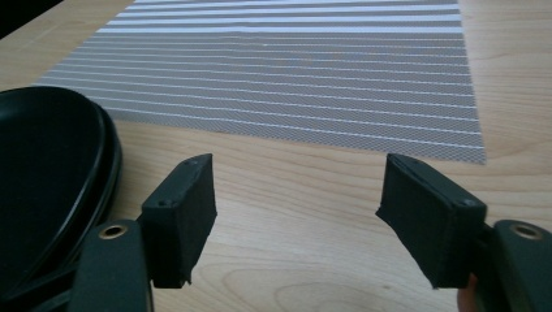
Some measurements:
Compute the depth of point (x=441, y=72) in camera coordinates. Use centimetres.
22.7 cm or so.
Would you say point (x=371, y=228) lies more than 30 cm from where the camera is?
No
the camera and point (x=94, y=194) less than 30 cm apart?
Yes
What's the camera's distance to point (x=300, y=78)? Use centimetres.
25.1 cm or so.
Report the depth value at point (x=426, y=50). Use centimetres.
That's 24.8 cm.
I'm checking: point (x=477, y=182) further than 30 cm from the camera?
No
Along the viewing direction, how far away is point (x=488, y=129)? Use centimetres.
About 18.5 cm from the camera.
